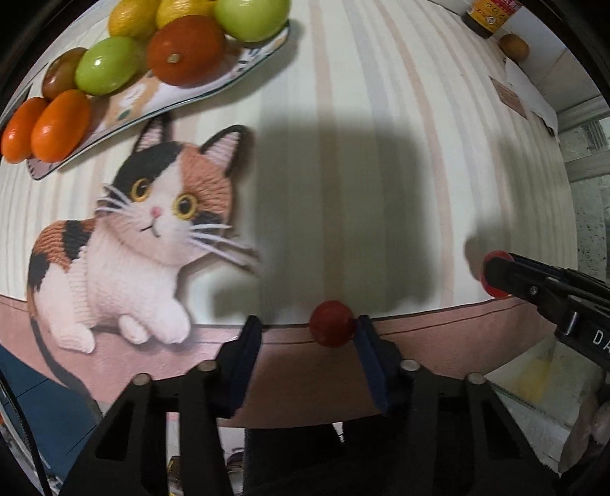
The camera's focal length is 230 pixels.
Where would the fruit plate at pixel <147, 97> land, bottom or top, once the image is given a quarter-turn counterclockwise? -> Bottom
Sweeping sideways from the photo's centre, which direction gets you to the fruit plate at pixel <147, 97> before you hit the edge, left or right? -> Left
